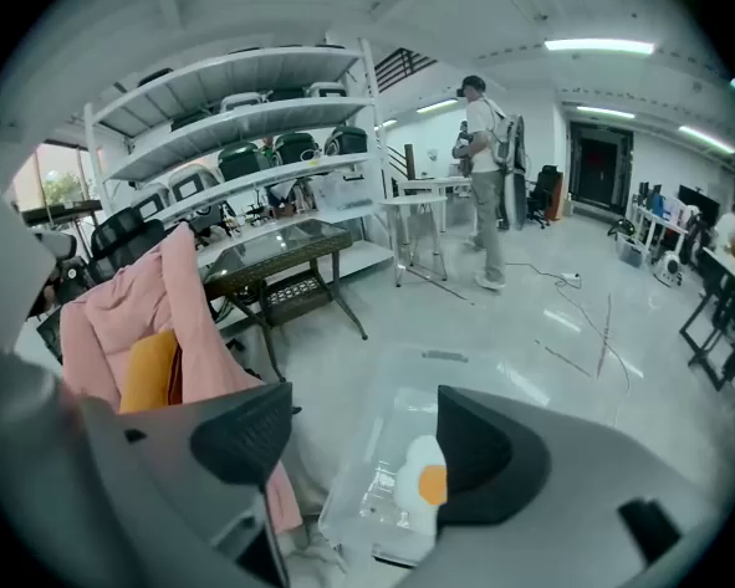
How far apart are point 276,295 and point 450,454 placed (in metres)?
1.196

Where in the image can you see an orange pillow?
(148, 369)

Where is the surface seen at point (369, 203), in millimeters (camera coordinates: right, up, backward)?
(25, 829, -1611)

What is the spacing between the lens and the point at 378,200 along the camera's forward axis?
5.384 feet

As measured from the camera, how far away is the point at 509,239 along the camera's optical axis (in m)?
2.180

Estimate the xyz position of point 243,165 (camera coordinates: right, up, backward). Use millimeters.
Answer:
(-829, 862, -970)

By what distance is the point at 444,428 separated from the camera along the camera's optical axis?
0.073 metres

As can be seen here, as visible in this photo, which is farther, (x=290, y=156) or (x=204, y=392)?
(x=290, y=156)

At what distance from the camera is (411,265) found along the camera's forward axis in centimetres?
185.8

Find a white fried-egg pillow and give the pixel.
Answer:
[423, 479]

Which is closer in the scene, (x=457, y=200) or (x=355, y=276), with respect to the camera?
(x=355, y=276)

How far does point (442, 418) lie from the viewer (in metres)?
0.076

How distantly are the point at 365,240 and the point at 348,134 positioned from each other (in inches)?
48.10

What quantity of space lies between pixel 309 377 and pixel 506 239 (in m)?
2.836

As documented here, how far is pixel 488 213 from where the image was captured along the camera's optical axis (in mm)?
1198

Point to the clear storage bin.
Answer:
[366, 469]

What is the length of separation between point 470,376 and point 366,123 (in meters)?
2.126

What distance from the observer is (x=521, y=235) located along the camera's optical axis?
7.421ft

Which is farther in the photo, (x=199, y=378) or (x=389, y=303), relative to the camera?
(x=389, y=303)

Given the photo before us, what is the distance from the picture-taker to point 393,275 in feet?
5.730
